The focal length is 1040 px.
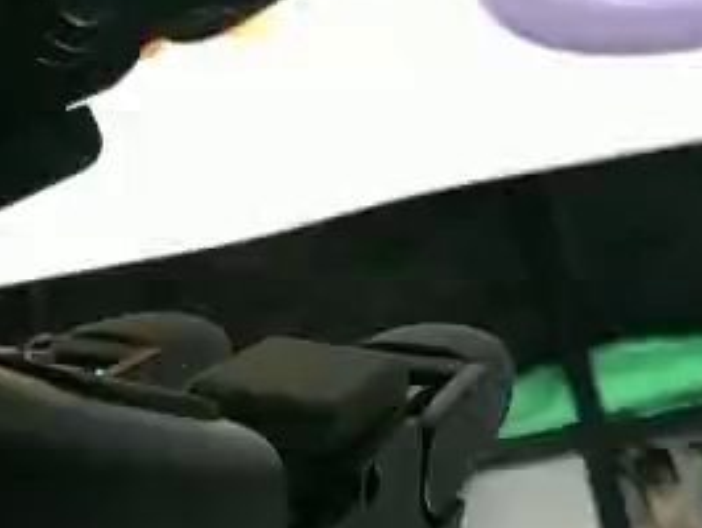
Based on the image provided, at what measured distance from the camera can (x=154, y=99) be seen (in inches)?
14.92

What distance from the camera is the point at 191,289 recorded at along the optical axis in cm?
81.5

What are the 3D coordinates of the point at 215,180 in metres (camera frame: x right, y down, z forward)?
(-0.064, -0.039, 0.481)

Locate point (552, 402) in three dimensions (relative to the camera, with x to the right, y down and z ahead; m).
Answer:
(0.169, 0.116, 0.889)

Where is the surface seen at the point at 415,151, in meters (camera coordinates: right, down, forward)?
(0.031, -0.054, 0.496)

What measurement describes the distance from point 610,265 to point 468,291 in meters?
0.12

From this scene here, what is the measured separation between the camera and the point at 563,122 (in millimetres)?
496

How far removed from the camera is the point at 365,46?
14.45 inches

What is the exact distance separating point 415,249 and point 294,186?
14.03 inches

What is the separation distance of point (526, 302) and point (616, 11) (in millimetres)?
531

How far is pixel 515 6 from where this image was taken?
1.010ft

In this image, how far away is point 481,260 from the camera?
86.2cm

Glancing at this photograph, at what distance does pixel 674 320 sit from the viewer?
0.87m

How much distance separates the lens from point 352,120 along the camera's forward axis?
1.445ft

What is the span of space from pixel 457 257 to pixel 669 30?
51.5cm

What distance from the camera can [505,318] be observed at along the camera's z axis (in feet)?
2.80
